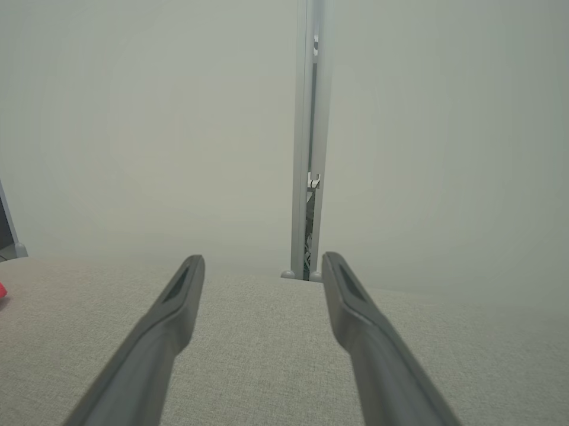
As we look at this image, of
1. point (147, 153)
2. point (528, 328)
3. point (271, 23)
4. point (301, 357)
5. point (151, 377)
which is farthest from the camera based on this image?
point (147, 153)

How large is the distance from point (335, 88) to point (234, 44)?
0.238 m

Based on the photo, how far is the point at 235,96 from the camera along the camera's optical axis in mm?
676

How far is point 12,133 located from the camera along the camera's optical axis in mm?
793

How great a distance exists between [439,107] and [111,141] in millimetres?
775

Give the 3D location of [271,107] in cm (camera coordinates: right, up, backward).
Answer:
(-3.1, 23.4, -67.1)

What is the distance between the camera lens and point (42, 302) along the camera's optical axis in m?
0.361

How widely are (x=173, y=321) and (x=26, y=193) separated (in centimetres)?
109.6

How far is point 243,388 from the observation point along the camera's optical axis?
0.810 ft

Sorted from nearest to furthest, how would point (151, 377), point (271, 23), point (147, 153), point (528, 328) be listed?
point (151, 377), point (528, 328), point (271, 23), point (147, 153)

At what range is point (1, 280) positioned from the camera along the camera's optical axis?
424 mm

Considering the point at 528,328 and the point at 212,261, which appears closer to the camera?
the point at 528,328

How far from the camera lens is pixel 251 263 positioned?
0.776 m

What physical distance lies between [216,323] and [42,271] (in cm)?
36.2

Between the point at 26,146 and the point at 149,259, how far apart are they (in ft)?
1.613

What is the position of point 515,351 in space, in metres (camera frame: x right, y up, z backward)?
(0.257, -0.154, -0.327)

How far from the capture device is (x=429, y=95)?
0.611m

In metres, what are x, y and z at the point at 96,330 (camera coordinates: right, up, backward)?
(-0.218, -0.137, -0.311)

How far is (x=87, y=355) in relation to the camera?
272 millimetres

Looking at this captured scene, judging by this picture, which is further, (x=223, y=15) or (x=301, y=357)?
(x=223, y=15)

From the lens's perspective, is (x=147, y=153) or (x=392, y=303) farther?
(x=147, y=153)

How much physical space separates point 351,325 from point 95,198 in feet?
3.022

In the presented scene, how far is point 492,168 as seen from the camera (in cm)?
62.1
